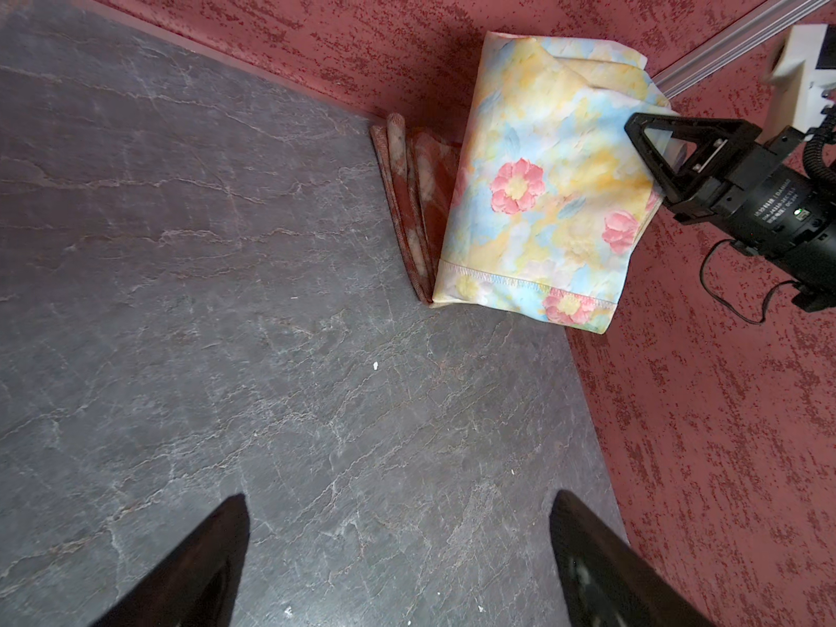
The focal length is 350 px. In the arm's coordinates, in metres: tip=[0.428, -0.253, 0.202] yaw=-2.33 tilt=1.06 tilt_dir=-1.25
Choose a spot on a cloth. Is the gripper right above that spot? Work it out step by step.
Cloth: pixel (557, 199)
Where the gripper would land: (204, 494)
Offset right in the image ~ 0.220 m
Offset up in the image ~ 0.234 m
Image right, in the arm's axes = (cos(yaw), sin(yaw)) = (cos(-2.33), sin(-2.33)) = (-0.688, -0.725)
Image up, in the arm's axes = (-sin(yaw), cos(yaw)) = (0.725, -0.688)
Move = offset right * image right + offset up * image up = 0.220 * (-0.688, -0.725) + 0.234 * (0.725, -0.688) = (0.018, -0.320) m
New position = tip + move = (0.428, -0.253) + (0.018, -0.320) = (0.446, -0.573) m
Distance to move = sqrt(0.018**2 + (-0.320)**2) = 0.321 m
Lined up (within 0.02 m)? 0.321 >= 0.02, so no
